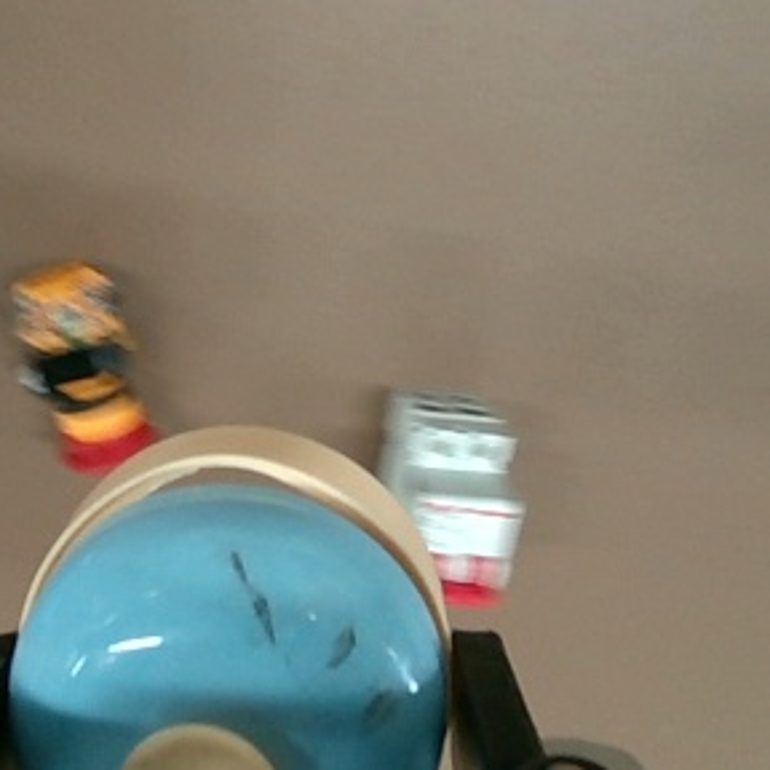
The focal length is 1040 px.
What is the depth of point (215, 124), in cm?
39.3
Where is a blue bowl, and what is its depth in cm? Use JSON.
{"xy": [228, 667], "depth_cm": 11.7}
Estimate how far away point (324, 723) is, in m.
0.118
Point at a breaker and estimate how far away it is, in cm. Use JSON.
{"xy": [455, 485], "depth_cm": 39.8}
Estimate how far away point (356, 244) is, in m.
0.417
